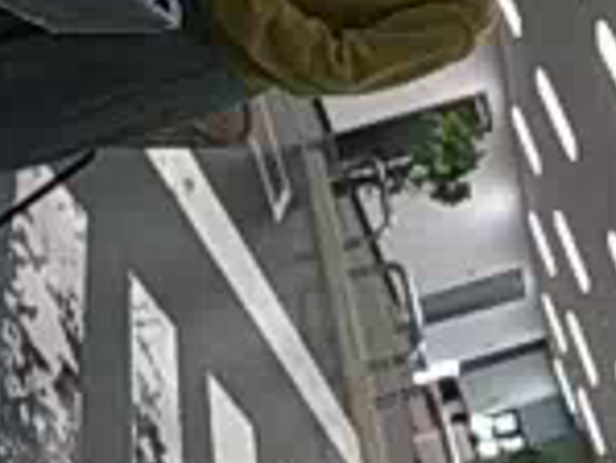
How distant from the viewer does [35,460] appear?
8.087 feet

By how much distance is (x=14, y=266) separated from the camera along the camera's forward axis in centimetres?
271.8

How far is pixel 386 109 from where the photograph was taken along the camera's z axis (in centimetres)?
759.3

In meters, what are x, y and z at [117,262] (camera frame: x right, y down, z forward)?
(-0.661, 0.117, 3.473)

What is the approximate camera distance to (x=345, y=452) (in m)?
6.634

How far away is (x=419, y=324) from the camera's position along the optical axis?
7.457 m

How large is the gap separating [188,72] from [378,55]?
33.3 centimetres

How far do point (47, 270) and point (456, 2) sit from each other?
5.549 feet

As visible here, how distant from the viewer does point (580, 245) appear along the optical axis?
280.10 inches

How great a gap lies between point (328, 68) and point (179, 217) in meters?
2.916

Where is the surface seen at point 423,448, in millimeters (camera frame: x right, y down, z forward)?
(964, 1802, 7355)

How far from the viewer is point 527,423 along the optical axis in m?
7.293

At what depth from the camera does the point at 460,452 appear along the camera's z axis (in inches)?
289.33

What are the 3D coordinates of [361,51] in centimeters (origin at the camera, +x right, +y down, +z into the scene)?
(10.3, -32.1, 163.9)

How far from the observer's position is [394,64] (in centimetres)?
166.2
